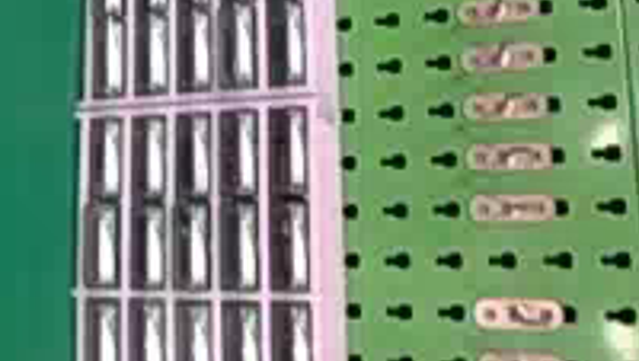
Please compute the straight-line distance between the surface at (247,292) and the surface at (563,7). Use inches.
My estimate is 16.5 in.
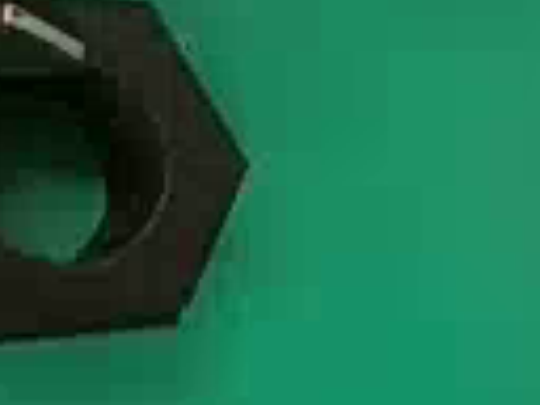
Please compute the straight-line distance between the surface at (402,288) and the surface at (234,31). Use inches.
My estimate is 4.2 in.
